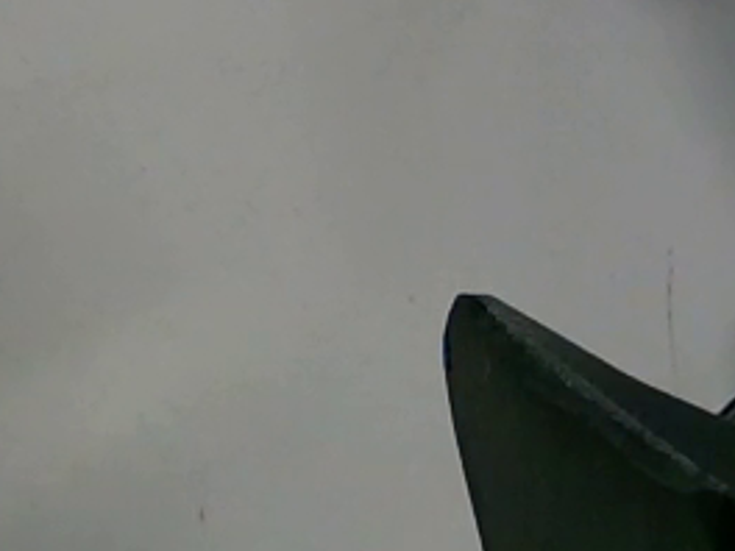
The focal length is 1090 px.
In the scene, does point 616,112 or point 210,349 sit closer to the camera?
point 210,349

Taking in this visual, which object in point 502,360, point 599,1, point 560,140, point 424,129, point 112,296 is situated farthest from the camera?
point 599,1

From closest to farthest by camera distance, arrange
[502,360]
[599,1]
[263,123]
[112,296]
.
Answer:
1. [502,360]
2. [112,296]
3. [263,123]
4. [599,1]

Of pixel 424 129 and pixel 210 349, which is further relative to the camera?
pixel 424 129

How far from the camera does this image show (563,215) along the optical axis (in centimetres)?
58.2

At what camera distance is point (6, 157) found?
393 mm

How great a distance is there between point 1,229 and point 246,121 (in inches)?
5.00

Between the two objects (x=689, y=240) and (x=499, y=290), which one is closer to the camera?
(x=499, y=290)

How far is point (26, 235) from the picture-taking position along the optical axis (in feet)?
1.283

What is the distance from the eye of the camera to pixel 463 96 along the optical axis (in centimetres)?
55.9

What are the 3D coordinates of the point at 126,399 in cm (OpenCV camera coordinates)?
(-9.0, 4.6, 40.2)

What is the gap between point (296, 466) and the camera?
443mm

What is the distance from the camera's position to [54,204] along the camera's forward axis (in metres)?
0.402

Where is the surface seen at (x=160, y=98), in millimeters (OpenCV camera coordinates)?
(-86, -73, 443)

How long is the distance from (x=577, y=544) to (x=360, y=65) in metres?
0.430

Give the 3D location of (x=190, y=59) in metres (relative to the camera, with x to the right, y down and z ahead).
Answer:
(-0.076, -0.093, 0.458)

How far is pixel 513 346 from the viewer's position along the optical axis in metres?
0.128

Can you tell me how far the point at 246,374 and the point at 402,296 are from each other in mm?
93

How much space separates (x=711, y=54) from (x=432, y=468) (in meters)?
0.365

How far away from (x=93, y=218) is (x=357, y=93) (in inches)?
6.20

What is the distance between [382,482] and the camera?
467 mm

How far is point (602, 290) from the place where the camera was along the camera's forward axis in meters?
0.587

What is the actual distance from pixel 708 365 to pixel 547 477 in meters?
0.534
